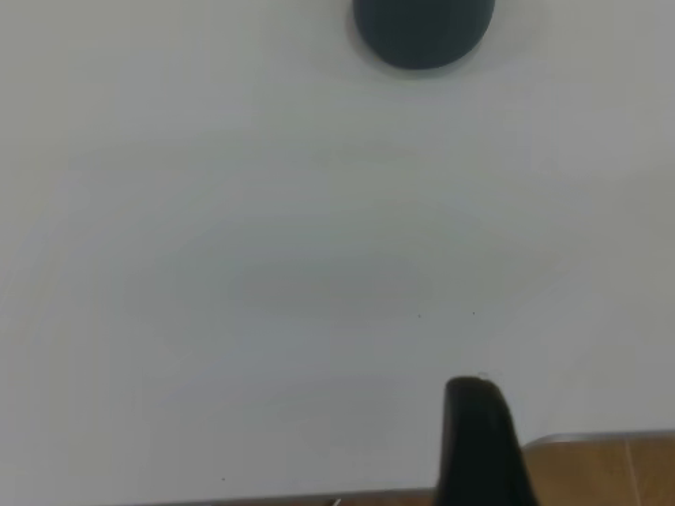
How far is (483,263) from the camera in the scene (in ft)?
1.690

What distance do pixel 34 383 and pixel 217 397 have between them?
0.107 meters

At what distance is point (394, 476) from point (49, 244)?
467 mm

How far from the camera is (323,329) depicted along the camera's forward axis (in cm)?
50.0

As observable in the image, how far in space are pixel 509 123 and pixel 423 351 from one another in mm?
169

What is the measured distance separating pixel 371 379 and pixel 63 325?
0.614ft

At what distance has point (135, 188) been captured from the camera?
0.539 metres

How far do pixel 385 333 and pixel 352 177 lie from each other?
10.7cm

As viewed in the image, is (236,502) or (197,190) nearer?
(236,502)

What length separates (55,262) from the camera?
52.0 centimetres

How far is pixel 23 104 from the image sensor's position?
1.856 feet

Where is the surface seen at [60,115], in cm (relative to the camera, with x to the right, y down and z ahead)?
(-18.5, -9.2, 56.2)

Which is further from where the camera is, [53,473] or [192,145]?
[192,145]

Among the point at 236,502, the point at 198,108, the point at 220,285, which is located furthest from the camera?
the point at 198,108

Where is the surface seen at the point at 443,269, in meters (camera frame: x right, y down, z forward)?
(0.066, 0.010, 0.514)

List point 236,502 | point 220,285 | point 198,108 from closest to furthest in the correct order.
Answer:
point 236,502
point 220,285
point 198,108

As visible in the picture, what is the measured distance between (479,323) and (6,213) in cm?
30.4

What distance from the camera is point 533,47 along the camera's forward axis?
1.899 ft

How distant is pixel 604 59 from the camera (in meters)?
0.574

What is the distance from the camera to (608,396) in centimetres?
48.2

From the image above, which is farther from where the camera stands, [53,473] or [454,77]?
[454,77]

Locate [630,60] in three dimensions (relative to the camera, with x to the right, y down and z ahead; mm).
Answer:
(200, -132, 573)

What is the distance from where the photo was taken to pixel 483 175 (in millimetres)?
540
